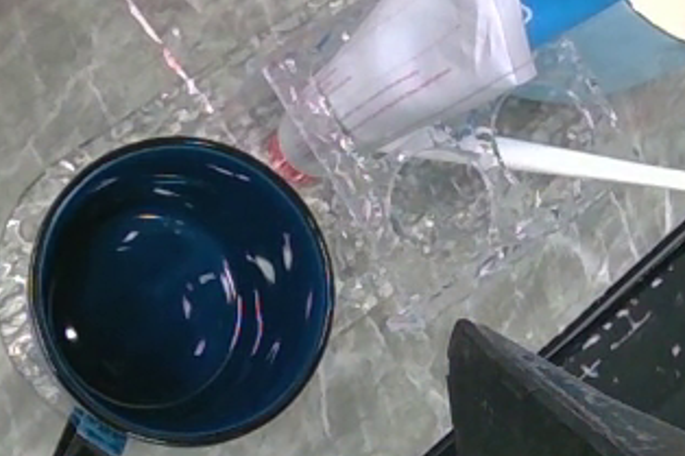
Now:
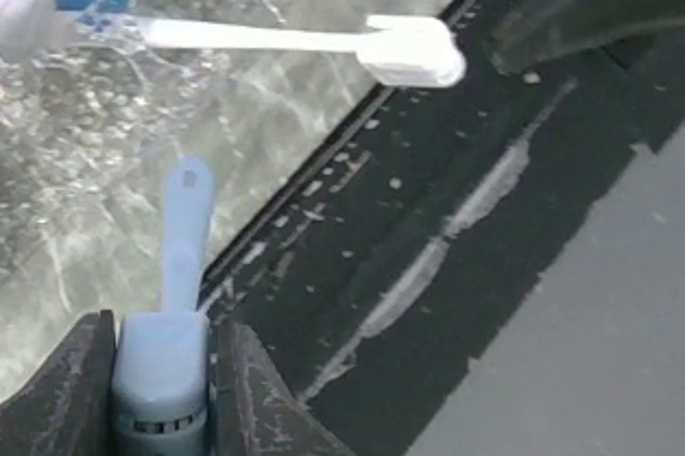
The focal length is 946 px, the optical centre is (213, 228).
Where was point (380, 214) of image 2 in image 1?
[657, 381]
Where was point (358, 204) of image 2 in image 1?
[635, 366]
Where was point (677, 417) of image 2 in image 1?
out of view
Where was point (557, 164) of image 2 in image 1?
out of view
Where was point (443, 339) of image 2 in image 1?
out of view
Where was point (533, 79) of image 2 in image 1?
out of view
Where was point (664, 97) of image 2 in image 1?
out of view
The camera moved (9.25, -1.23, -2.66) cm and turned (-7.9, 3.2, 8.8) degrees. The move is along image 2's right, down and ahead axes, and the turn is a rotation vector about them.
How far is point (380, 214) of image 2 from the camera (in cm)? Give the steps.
In image 1: (657, 381)
Lens distortion: small
Without the rotation = (657, 381) rotated by (7.9, -3.2, -8.8) degrees = (599, 184)
Parallax in x = 599 − 380 = 219 px
Pixels from centre = 599 − 213 = 386 px
Depth = (focal length × move right − pixels from centre × move ahead) ÷ parallax = (946 × 9.25 − 386 × (-2.66)) ÷ 219 = (8750.5 − (-1026.76)) ÷ 219 = 9777.26 ÷ 219 = 44.6 cm
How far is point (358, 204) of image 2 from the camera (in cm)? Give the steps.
In image 1: (635, 366)
Lens distortion: small
Without the rotation = (635, 366) rotated by (7.9, -3.2, -8.8) degrees = (577, 173)
Parallax in x = 577 − 358 = 219 px
Pixels from centre = 577 − 213 = 364 px
Depth = (focal length × move right − pixels from centre × move ahead) ÷ parallax = (946 × 9.25 − 364 × (-2.66)) ÷ 219 = (8750.5 − (-968.24)) ÷ 219 = 9718.74 ÷ 219 = 44.4 cm
